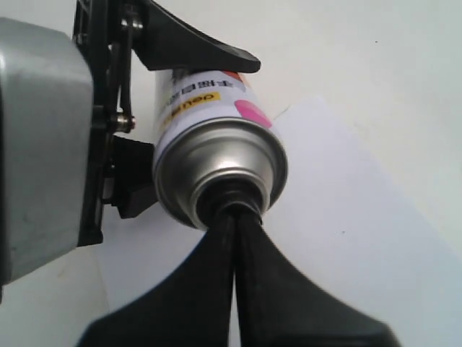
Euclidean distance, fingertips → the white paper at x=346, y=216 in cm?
15.6 centimetres

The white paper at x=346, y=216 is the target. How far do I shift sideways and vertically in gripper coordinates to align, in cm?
8.2 centimetres right, then 5.3 centimetres down

